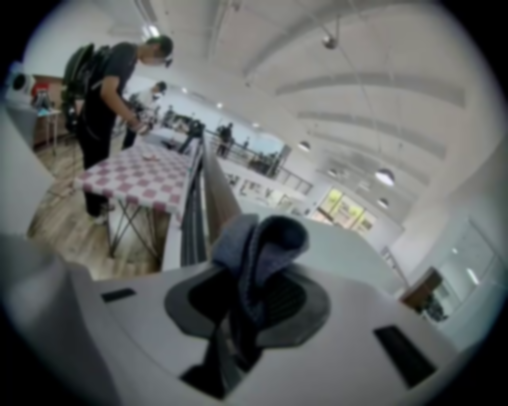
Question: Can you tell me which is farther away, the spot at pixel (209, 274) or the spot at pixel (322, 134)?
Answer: Probably the spot at pixel (322, 134).

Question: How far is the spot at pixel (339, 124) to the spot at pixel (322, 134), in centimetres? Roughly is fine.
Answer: Best guess: 123 cm.

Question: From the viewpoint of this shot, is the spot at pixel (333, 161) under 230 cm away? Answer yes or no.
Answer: no

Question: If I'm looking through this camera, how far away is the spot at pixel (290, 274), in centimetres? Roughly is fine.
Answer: Roughly 7 cm from the viewpoint.

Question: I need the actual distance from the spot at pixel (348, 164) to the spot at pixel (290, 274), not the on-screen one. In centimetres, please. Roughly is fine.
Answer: About 652 cm, straight-line.

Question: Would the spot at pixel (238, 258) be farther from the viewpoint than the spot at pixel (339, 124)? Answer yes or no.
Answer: no

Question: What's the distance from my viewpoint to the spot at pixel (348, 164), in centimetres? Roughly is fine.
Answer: Looks like 454 cm.

